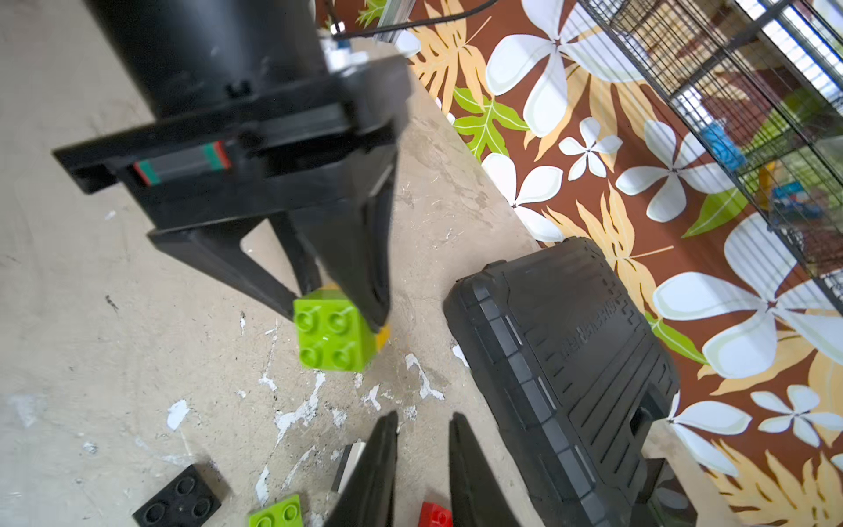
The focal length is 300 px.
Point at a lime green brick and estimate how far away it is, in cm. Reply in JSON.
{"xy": [338, 344], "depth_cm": 13.2}
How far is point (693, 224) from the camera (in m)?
0.467
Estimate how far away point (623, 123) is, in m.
0.483
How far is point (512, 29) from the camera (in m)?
0.541
